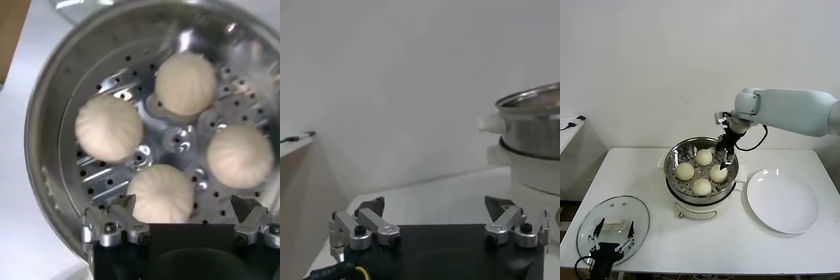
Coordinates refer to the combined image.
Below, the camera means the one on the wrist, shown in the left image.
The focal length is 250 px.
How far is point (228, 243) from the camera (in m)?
0.15
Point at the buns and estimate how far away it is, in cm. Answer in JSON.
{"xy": [185, 83], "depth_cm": 27.6}
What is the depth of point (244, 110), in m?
0.32
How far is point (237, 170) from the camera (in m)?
0.27
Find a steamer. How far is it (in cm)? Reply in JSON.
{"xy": [40, 106], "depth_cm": 24.3}
